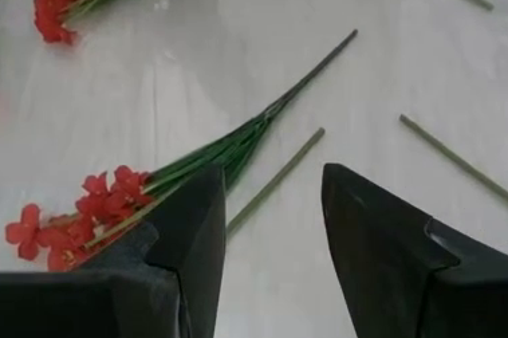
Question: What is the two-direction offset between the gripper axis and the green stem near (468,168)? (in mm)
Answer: The in-plane displacement from the gripper axis to the green stem near (468,168) amounts to 145 millimeters to the right and 79 millimeters down.

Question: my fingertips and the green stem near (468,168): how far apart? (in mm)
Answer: The separation between the fingertips and the green stem near (468,168) measures 230 millimeters.

